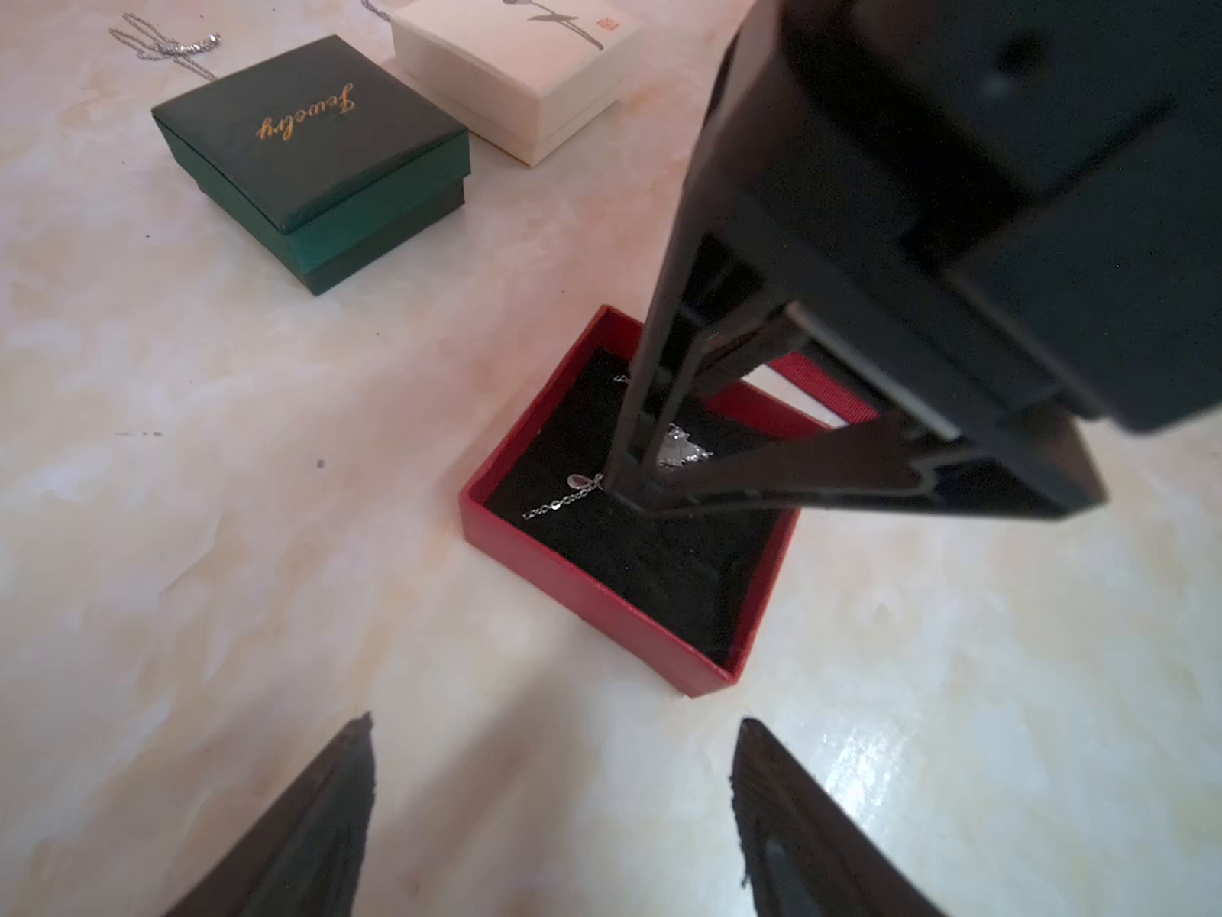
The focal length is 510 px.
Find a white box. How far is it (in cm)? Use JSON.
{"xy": [523, 68], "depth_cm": 22.7}
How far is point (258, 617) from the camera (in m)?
0.147
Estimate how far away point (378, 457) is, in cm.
17.3
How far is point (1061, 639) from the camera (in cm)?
16.6
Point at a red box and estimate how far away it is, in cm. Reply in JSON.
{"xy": [579, 584], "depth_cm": 13.4}
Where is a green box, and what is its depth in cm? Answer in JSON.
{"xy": [324, 154], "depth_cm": 18.7}
